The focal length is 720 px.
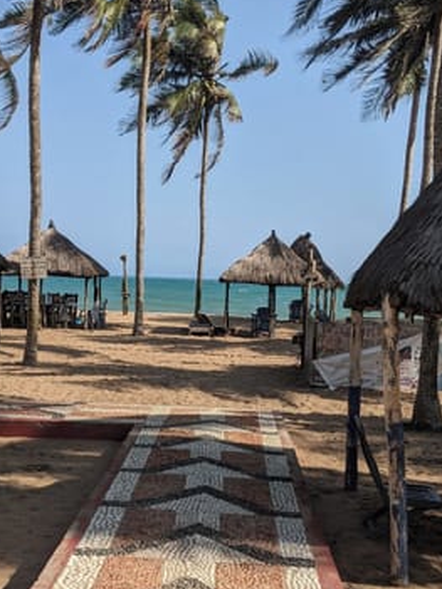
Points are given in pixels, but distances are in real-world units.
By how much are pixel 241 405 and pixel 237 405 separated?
5 cm

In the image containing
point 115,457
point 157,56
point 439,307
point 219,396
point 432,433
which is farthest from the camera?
point 157,56

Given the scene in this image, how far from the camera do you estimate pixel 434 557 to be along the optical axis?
4.79m

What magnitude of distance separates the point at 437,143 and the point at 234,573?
21.0ft

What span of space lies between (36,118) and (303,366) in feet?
21.8

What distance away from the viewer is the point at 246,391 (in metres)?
11.6

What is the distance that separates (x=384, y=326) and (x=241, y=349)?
13.3 metres

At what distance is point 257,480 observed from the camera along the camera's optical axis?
6055 mm

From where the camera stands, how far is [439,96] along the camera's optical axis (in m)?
9.09

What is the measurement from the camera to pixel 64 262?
77.3ft

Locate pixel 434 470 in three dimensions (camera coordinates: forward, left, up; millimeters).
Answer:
(7098, -2096, -1742)

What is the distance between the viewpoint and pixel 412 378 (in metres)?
11.5

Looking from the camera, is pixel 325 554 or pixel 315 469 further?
pixel 315 469

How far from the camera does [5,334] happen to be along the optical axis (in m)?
20.0

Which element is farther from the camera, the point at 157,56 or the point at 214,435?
the point at 157,56

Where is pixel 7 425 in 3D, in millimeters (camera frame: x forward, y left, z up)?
(7894, 2388, -1467)

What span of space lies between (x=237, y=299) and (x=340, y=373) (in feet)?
209

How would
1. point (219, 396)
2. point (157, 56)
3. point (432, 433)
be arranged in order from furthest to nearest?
point (157, 56), point (219, 396), point (432, 433)

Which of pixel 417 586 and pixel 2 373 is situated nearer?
pixel 417 586

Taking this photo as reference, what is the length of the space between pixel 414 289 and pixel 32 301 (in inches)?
414

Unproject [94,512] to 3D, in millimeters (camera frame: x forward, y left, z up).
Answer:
(5047, 905, -1569)

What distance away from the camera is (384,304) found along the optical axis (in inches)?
176

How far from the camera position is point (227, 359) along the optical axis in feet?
51.3
